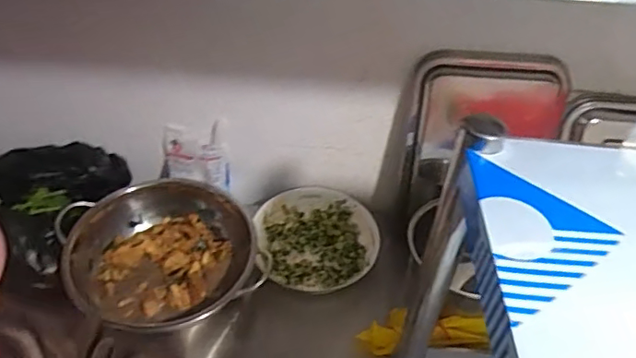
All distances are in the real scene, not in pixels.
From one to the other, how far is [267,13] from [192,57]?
15.3cm

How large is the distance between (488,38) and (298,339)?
50.2 centimetres

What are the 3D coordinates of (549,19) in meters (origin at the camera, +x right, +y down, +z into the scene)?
(0.305, -0.209, 0.729)

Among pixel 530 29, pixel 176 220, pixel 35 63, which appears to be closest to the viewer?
pixel 530 29

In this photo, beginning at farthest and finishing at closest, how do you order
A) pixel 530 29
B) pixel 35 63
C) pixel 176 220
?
pixel 176 220, pixel 35 63, pixel 530 29

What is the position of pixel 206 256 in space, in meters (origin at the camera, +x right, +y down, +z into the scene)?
(-0.173, 0.121, 0.861)

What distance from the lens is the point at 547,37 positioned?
75.7 cm

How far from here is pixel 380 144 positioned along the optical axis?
87.8cm

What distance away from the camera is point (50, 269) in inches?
31.09

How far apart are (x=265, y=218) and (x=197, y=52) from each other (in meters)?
0.30

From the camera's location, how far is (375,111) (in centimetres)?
83.4

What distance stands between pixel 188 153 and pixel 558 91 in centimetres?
56.8

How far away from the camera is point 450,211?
21.97 inches

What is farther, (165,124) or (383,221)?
(383,221)

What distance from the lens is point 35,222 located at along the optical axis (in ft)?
2.64

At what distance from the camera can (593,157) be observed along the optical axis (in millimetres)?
494

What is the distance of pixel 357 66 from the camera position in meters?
0.77

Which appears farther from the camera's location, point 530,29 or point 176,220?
point 176,220

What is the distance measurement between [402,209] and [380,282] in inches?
6.87

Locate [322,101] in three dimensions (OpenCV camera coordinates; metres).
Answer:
(0.006, -0.116, 0.824)

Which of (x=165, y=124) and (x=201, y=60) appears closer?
(x=201, y=60)

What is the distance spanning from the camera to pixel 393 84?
2.623 feet

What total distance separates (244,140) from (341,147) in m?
0.16
